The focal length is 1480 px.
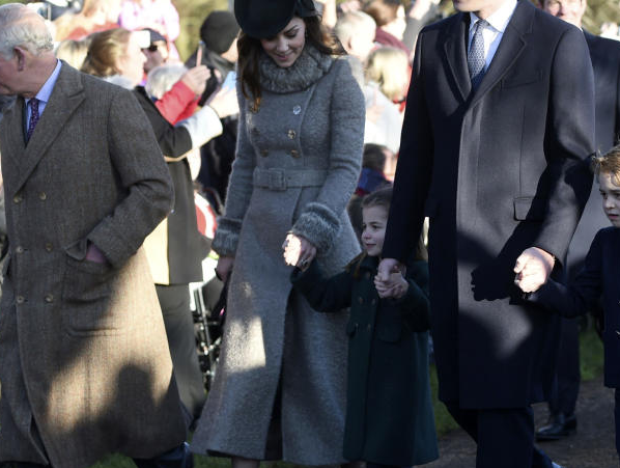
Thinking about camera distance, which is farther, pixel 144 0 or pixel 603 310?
pixel 144 0

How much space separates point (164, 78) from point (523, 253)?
3.56 m

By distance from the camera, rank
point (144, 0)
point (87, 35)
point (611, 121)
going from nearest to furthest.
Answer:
point (611, 121), point (87, 35), point (144, 0)

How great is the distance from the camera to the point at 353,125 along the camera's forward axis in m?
5.68

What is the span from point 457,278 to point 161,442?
1.57m

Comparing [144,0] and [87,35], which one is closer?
[87,35]

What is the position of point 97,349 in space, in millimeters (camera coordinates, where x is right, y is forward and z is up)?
(-795, 5593, -432)

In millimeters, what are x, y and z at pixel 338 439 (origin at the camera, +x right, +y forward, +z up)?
(108, 5632, -781)

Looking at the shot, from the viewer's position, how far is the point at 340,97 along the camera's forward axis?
568 centimetres

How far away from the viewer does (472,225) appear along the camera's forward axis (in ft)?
15.4

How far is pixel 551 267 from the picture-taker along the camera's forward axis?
14.8ft

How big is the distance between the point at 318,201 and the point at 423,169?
680 mm

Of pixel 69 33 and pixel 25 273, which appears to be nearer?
pixel 25 273

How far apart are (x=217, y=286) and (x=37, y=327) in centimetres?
330

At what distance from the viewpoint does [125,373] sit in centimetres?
565

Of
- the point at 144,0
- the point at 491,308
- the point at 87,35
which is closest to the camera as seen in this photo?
the point at 491,308

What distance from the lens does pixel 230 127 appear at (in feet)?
31.1

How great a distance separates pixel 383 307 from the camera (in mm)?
5473

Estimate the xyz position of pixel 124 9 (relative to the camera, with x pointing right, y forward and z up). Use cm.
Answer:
(-137, 1112, 166)

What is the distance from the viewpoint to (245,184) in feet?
19.4

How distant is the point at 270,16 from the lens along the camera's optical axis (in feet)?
18.2

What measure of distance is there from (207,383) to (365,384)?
334 cm

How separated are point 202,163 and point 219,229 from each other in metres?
3.84
